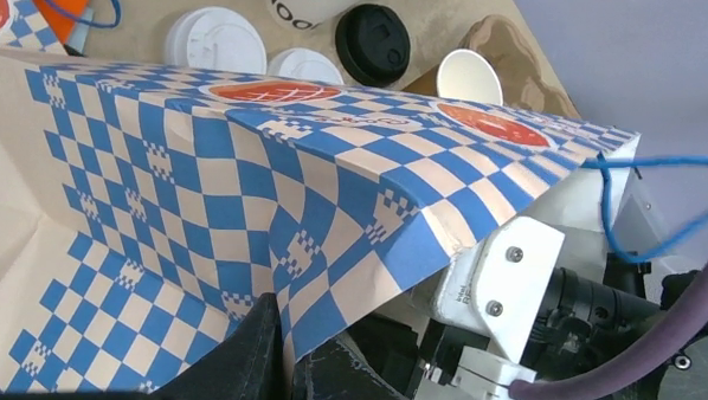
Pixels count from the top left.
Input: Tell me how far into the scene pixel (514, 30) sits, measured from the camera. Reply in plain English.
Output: Depth: 0.608 m.
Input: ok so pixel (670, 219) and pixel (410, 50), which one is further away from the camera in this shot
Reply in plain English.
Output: Pixel (670, 219) is further away.
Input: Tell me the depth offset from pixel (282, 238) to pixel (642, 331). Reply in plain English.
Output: Pixel (642, 331) sits 0.083 m further back.
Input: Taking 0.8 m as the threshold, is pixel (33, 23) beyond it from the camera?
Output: no
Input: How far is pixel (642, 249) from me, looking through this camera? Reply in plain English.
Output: 0.813 m or so.
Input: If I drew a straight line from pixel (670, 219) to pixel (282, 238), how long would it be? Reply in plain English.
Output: It comes to 0.879 m.
